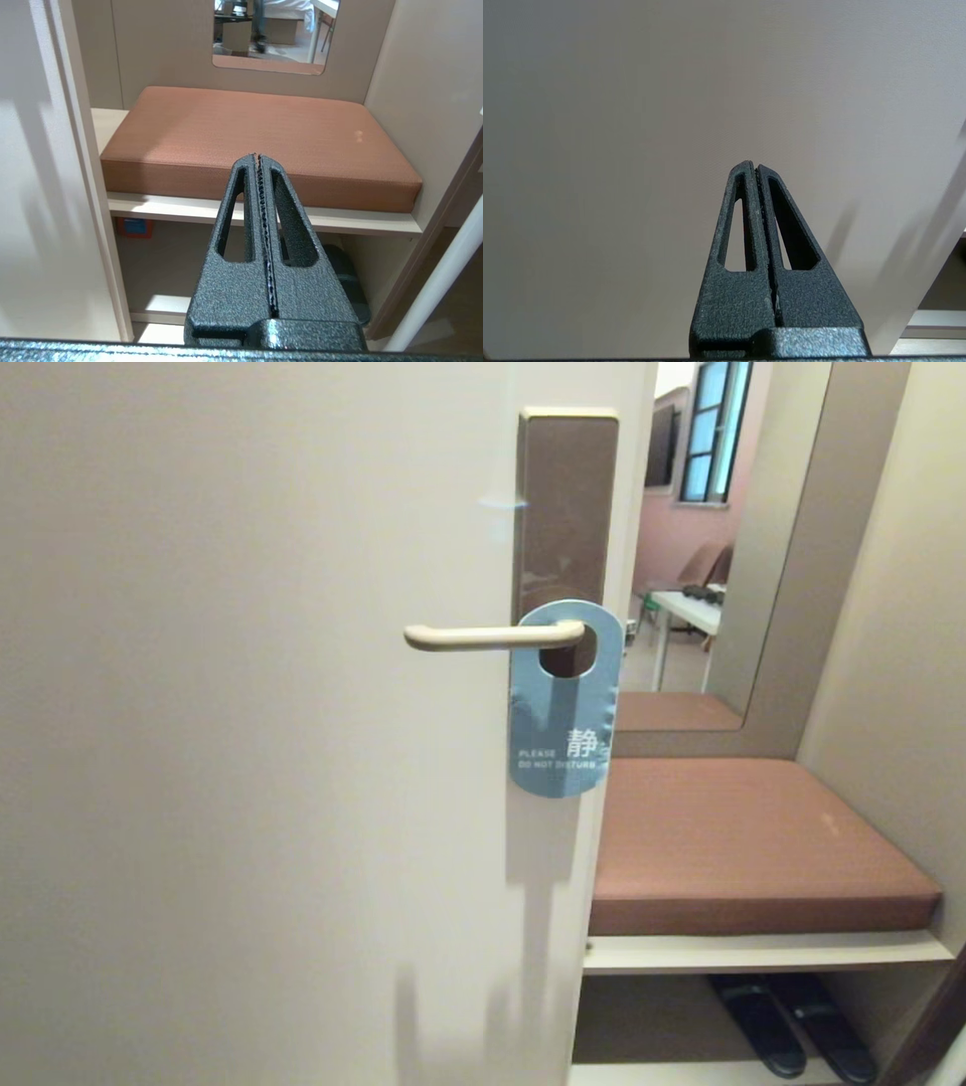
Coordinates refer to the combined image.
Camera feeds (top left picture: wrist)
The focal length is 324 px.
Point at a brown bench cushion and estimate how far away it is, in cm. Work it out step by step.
Location: (263, 136)
Endpoints: (112, 137), (405, 158)
Size in pixels = √((405 − 112)² + (158 − 137)²) = 294 px
True size ≈ 66.7 cm
Distance from the camera = focal length × true size ÷ size in pixels = 324 × 66.7 ÷ 294 = 73.5 cm
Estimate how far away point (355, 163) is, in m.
0.698
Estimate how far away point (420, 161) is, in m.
0.692
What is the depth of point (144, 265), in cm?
97.9
